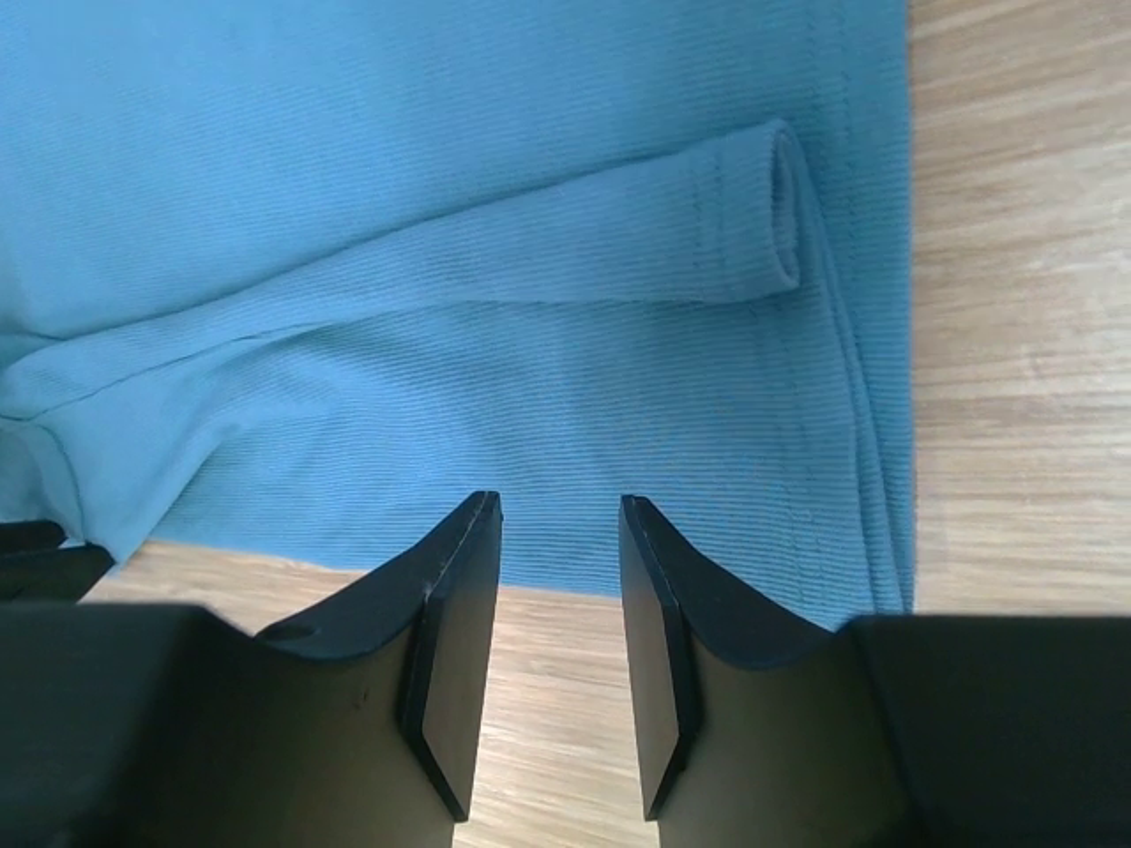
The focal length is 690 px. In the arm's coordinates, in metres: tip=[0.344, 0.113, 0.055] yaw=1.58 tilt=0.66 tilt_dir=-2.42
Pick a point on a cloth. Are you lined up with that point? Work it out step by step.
Cloth: pixel (356, 264)
Spot straight below the gripper: (628, 439)
Error right in the image ≈ -0.086 m
Error up in the image ≈ 0.040 m
Image right, in the arm's axes = (cos(yaw), sin(yaw)) = (cos(1.58), sin(1.58)) = (-0.009, 1.000)
Image up, in the arm's axes = (-sin(yaw), cos(yaw)) = (-1.000, -0.009)
Move = error right × image right + error up × image up = -0.086 × (-0.009, 1.000) + 0.040 × (-1.000, -0.009) = (-0.039, -0.086) m
New position = tip + move = (0.344, 0.113) + (-0.039, -0.086) = (0.305, 0.027) m
Distance to move = √((-0.039)² + (-0.086)²) = 0.094 m
Lined up (within 0.02 m)? 0.094 ≥ 0.02, so no
